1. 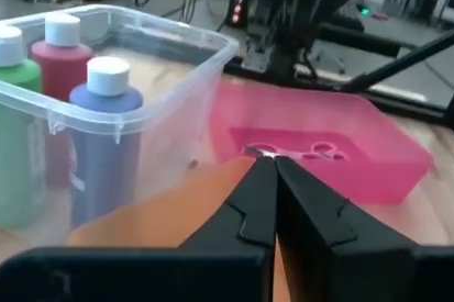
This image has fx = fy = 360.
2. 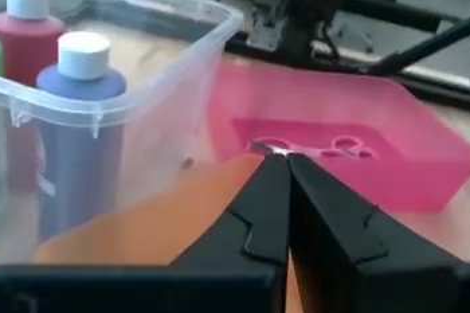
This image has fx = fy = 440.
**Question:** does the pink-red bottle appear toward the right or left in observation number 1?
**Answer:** left

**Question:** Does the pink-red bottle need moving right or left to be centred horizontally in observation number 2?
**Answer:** right

